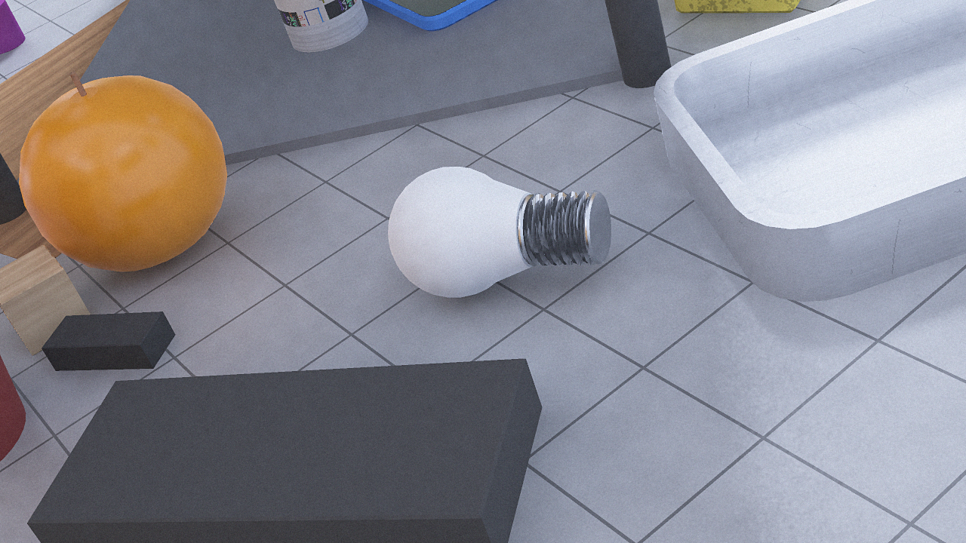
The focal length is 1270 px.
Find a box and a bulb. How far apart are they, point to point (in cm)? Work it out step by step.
Box: pixel (302, 458), depth ≈ 38.1 cm
Bulb: pixel (490, 231), depth ≈ 43.1 cm
Gap in the image plane ≈ 9.0 cm
Depth gap = 43.1 - 38.1 = 5.0 cm
Total distance = sqrt(gap in the image plane^2 + depth gap^2) = sqrt(9.0^2 + 5.0^2) = 10.3 cm
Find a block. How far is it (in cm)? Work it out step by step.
Position in the image: (38, 296)
Opposite edges: (14, 260), (57, 327)
Span in the image = sqrt((57 - 14)^2 + (327 - 260)^2) = 80 px
Actual span ≈ 3.3 cm
Depth = focal length * actual span / span in the image = 1270 * 3.3 / 80 = 52.4 cm
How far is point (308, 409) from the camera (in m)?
0.399
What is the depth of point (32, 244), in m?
0.584
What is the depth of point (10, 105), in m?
0.724
